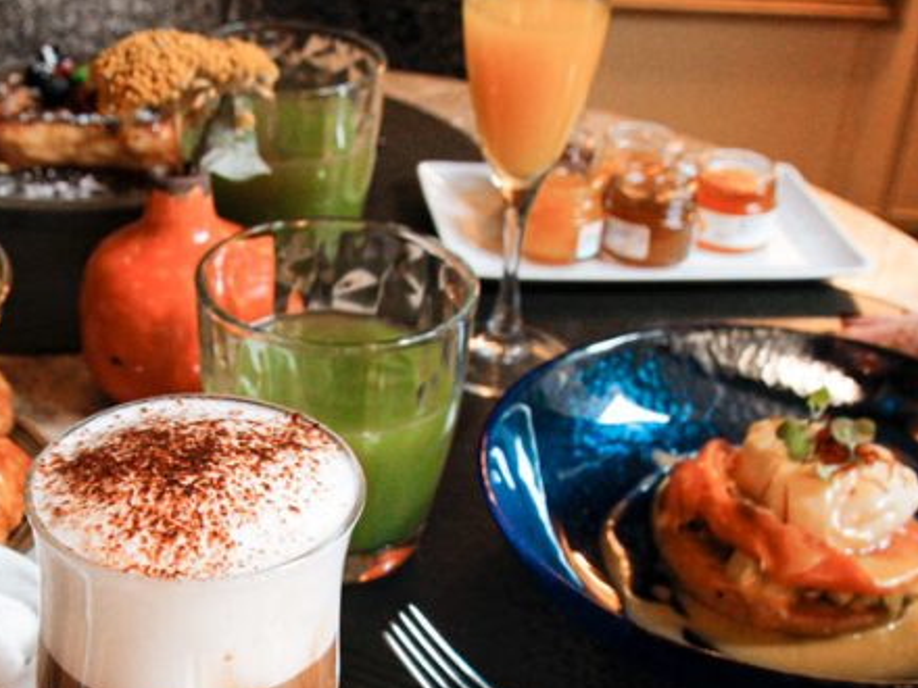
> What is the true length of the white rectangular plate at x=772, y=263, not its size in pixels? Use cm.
20.5
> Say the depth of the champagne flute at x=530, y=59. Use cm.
84.0
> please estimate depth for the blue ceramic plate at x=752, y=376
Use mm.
801
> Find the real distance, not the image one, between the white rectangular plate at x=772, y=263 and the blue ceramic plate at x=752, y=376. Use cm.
14.8
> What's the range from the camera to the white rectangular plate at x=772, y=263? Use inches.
36.6
